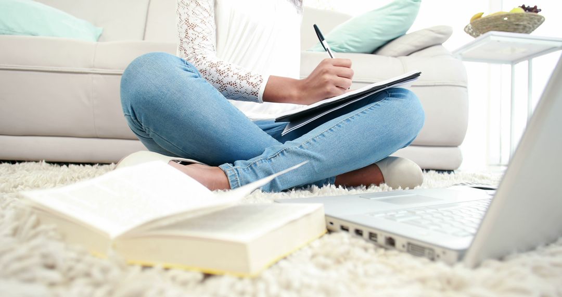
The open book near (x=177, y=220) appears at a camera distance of 14.2 inches.
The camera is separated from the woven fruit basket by 65.5 inches.
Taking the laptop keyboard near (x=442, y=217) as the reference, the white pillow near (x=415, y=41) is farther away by 40.1 inches.
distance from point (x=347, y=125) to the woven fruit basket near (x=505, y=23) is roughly 50.0 inches
